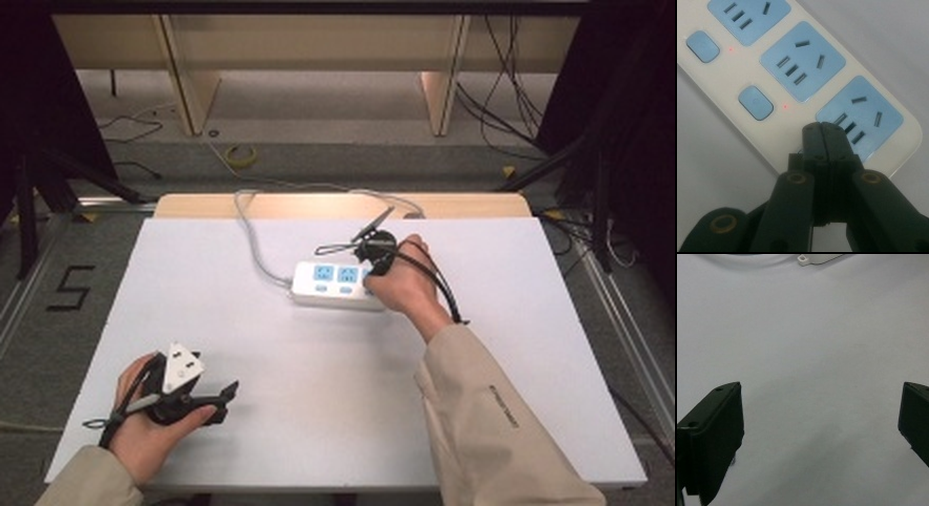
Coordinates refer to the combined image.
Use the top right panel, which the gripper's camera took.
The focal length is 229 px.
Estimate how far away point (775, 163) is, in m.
0.115
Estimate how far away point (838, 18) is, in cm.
15.8
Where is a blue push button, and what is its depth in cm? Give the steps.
Position in the image: (756, 103)
Endpoints: (743, 90), (767, 114)
Size in pixels = √((767 − 743)² + (114 − 90)²) = 34 px
Physical size ≈ 1.8 cm
Distance from the camera = focal length × physical size ÷ size in pixels = 229 × 1.8 ÷ 34 = 12.1 cm
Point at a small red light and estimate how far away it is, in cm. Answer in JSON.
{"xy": [785, 106], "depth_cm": 11.8}
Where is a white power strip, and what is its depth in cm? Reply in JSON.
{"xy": [736, 79], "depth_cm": 11.9}
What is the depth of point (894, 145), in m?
0.117
